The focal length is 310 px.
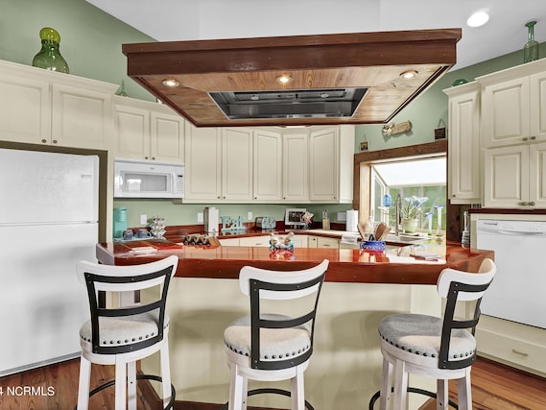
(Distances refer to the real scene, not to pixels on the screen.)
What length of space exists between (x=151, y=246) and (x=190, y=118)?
105 cm

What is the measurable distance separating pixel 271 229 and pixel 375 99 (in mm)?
2993

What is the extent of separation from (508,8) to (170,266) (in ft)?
10.6

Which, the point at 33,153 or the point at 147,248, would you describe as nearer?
the point at 147,248

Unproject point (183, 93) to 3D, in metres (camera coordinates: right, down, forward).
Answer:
(-0.57, -0.71, 2.01)

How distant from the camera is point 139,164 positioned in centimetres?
342

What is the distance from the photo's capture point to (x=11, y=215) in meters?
2.46

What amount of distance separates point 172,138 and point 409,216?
10.1ft

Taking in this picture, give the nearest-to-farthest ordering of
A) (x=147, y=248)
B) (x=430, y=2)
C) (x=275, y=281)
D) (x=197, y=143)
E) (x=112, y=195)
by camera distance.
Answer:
(x=275, y=281)
(x=147, y=248)
(x=430, y=2)
(x=112, y=195)
(x=197, y=143)

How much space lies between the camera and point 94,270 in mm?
1434

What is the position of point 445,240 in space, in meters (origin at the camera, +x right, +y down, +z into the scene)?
(1.95, 0.40, 3.55)

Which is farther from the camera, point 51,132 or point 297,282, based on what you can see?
point 51,132

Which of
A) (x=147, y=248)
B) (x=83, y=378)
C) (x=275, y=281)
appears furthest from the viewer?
(x=147, y=248)

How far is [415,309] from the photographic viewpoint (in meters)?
1.90

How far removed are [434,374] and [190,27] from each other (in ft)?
12.1

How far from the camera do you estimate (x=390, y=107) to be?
2.24 m

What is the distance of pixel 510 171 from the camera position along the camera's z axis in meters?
2.76

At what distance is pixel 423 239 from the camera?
3664mm

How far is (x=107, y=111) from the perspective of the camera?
3000mm

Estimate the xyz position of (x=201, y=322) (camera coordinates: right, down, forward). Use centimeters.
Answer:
(-45, 73, 197)

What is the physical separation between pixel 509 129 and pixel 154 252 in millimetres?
3089

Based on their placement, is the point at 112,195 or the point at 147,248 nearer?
the point at 147,248

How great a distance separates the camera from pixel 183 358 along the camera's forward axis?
198cm
